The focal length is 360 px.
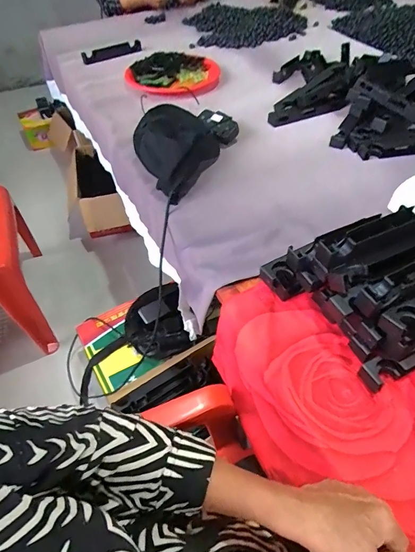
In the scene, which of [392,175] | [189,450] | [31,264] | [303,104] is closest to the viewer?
[189,450]

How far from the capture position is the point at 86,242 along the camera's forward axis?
1.455 metres

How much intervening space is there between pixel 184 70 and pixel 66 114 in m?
0.976

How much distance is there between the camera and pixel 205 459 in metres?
0.315

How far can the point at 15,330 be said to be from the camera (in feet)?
3.901

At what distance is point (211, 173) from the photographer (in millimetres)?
730

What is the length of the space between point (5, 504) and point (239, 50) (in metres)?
1.337

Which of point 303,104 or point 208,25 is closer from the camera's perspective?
point 303,104

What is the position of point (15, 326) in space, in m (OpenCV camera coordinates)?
(-0.630, 0.165, 1.182)

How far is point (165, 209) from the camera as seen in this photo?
0.645 m

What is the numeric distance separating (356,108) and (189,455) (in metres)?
0.794

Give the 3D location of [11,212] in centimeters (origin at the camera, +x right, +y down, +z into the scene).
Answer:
(-63.1, -20.5, 116.1)

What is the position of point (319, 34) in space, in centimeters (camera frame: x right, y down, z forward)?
(39.5, -85.7, 127.3)

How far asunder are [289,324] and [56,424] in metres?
0.306

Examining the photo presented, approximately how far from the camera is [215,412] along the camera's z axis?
1.527 ft

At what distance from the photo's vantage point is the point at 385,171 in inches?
27.73

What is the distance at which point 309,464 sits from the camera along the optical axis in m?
0.392

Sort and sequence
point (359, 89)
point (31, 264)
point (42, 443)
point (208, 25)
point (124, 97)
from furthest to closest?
point (31, 264) → point (208, 25) → point (124, 97) → point (359, 89) → point (42, 443)

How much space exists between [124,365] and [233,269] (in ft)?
1.700

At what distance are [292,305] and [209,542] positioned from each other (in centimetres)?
29.6

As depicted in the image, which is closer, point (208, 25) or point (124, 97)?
point (124, 97)

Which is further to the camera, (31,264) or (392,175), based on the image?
(31,264)

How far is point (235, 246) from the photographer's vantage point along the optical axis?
1.898 feet
